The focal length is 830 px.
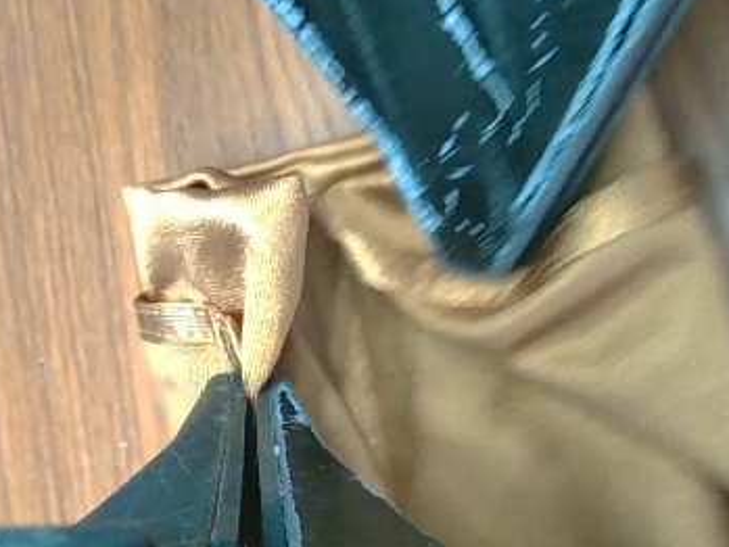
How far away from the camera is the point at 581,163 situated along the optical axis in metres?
0.123

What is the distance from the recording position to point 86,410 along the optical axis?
201mm

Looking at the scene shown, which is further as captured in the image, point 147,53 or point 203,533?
point 147,53

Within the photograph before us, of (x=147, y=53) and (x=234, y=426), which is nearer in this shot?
(x=234, y=426)

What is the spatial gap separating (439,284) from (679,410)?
1.66 inches

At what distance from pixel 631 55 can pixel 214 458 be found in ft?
0.228

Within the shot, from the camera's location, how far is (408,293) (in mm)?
146

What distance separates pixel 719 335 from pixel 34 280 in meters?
0.161

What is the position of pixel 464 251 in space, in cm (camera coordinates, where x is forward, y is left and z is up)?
(13.7, -1.6, 0.3)

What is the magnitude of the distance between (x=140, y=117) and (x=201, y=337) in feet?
0.245

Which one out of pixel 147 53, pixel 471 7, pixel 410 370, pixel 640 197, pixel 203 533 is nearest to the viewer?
pixel 203 533

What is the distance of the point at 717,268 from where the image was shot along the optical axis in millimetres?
136

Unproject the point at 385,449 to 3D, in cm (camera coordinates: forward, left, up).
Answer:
(15.7, -0.4, -3.4)

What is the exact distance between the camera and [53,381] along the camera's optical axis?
8.13 inches

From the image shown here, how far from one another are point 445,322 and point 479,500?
3.4 centimetres

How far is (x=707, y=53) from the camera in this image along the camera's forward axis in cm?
14.3

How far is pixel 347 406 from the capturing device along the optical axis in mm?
155

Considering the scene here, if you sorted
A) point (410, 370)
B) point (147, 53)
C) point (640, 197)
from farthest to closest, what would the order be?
point (147, 53), point (410, 370), point (640, 197)

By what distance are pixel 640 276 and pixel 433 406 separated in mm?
43

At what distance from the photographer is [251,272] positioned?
0.133 m

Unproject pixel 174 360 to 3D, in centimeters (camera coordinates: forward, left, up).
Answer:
(15.1, 3.6, -1.6)

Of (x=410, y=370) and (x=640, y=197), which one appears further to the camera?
(x=410, y=370)

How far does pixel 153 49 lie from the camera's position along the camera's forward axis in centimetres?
19.3
